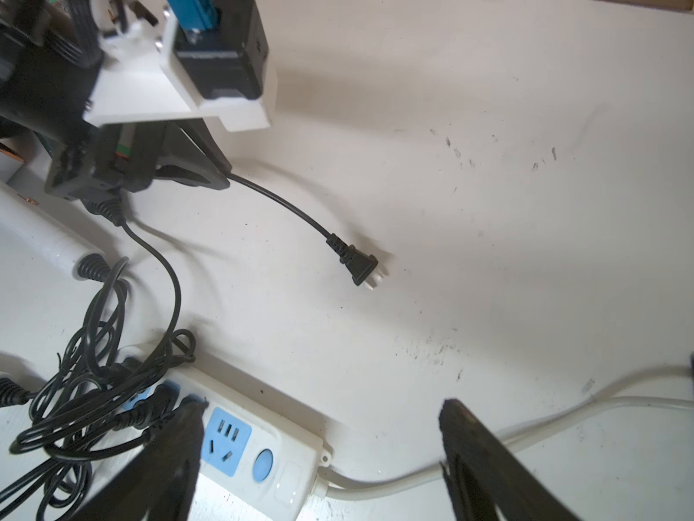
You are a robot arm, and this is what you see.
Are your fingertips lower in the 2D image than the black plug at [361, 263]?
Yes.
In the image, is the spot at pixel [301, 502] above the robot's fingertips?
No.
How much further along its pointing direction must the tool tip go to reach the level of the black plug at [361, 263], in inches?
Roughly 6.4 inches.
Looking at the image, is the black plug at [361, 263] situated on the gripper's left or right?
Right.
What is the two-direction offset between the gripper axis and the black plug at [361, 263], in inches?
1.5 inches to the right, 1.2 inches down.
